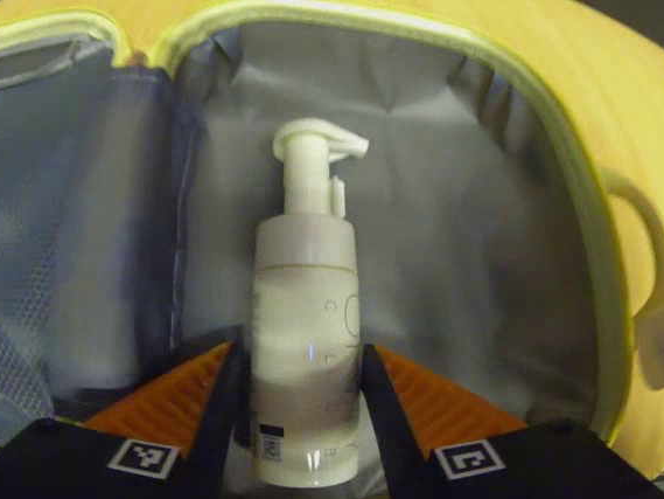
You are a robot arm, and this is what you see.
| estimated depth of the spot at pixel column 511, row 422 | 3.5 in. |
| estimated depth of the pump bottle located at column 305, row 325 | 5.0 in. |
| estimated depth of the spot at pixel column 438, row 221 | 7.3 in. |
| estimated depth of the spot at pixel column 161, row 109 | 5.1 in. |
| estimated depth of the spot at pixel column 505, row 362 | 6.5 in. |
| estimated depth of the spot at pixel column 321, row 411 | 4.7 in. |
